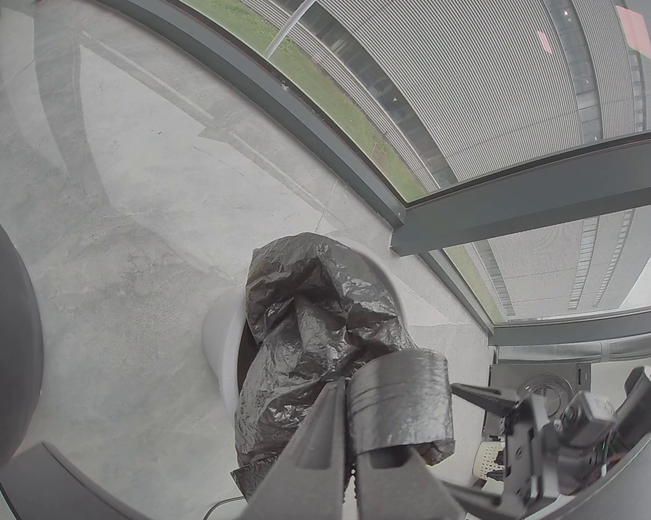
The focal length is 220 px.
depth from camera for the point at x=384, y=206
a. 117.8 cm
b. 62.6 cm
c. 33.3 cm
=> b
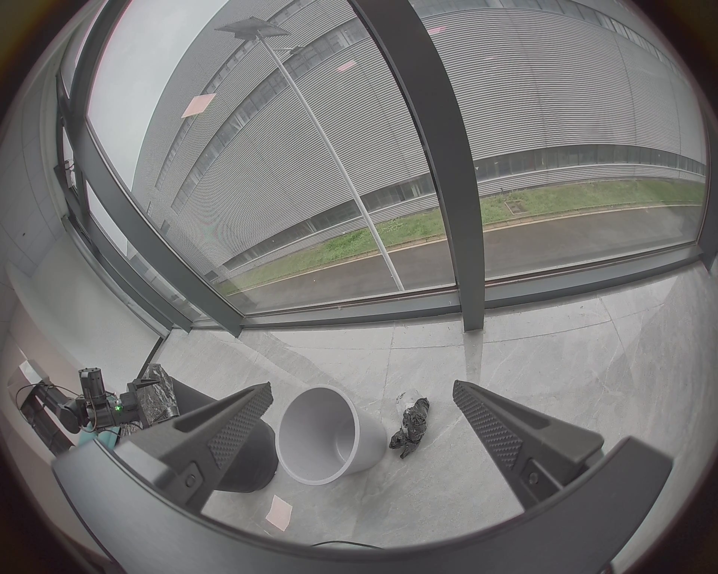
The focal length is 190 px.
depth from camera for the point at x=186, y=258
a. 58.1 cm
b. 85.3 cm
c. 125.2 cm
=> b
